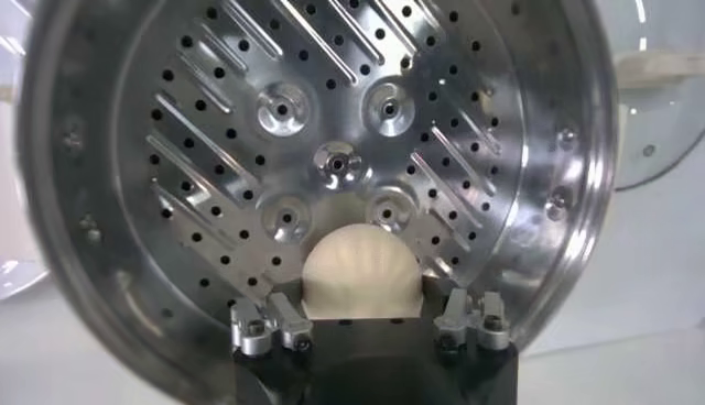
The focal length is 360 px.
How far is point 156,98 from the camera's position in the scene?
21.9cm

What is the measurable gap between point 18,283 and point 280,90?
34.1cm

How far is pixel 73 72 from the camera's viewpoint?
169mm

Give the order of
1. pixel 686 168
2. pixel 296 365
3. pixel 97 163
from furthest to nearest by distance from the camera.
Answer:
pixel 686 168 > pixel 97 163 > pixel 296 365

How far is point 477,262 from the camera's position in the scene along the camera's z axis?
0.282 m

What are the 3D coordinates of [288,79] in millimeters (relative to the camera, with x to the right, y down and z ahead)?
(-43, -83, 233)

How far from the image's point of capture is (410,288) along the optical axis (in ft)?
0.749

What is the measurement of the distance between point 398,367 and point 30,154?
17.8cm

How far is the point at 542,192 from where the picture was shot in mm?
249

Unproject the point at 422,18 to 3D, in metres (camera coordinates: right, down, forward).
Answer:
(0.044, -0.126, 0.238)

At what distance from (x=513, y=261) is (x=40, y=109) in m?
0.282

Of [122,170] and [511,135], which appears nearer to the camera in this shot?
[122,170]

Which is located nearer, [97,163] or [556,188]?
[97,163]

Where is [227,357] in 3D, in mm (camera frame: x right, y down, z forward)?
(-84, 97, 237)

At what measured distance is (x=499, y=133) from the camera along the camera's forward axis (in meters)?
0.263

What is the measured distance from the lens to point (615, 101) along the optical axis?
8.01 inches

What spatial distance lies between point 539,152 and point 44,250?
0.952 feet

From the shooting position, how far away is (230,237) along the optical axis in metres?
0.247

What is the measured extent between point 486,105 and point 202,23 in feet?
0.636

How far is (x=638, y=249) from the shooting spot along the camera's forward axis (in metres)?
0.503

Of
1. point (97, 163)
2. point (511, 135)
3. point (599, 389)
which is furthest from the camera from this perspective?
point (599, 389)

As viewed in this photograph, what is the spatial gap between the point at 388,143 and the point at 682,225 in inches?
20.14

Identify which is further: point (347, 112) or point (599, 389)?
point (599, 389)
